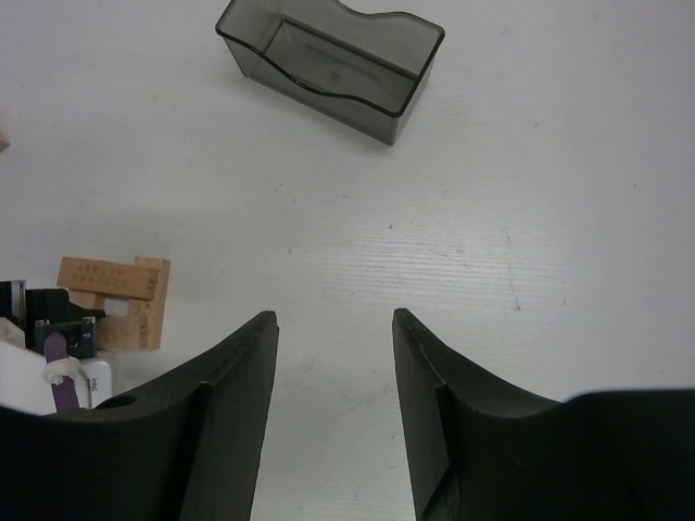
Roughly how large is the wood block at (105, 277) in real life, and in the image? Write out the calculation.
Real size ≈ 7.7 cm
Edges: (59, 271), (155, 284)
Size in pixels = √((155 − 59)² + (284 − 271)²) = 97 px
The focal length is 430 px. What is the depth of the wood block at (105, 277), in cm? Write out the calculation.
Depth = focal length × real size / size in pixels = 430 × 7.7 / 97 = 34.1 cm
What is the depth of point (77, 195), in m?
0.38
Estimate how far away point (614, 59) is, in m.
0.37
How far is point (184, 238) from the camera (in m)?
0.37
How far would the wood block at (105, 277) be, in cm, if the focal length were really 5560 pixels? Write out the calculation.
Depth = focal length × real size / size in pixels = 5560 × 7.7 / 97 = 441.4 cm
